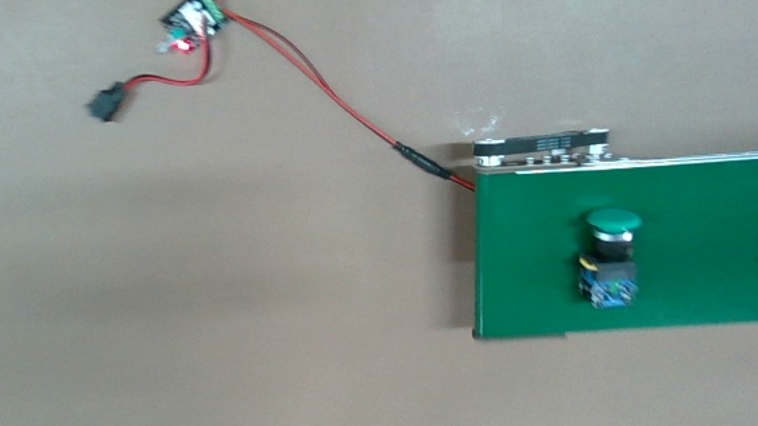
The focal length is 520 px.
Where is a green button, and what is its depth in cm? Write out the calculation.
Position in the image: (614, 221)
Opposite edges: (588, 221), (641, 221)
Apparent span = 641 − 588 = 53 px
Physical span ≈ 4.4 cm
Distance = focal length × physical span ÷ apparent span = 520 × 4.4 ÷ 53 = 43.2 cm
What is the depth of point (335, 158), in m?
0.491
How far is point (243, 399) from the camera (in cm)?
56.9
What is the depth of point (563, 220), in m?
0.438
